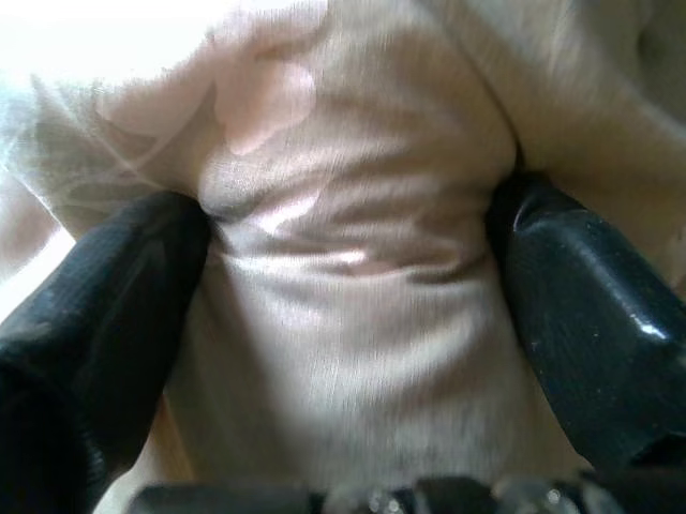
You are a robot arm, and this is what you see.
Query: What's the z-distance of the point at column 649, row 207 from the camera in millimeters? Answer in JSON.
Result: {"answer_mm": 87}
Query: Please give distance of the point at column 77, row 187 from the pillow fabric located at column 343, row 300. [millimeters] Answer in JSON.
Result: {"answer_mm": 54}
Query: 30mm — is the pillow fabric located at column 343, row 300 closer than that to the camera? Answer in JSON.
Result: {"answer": false}
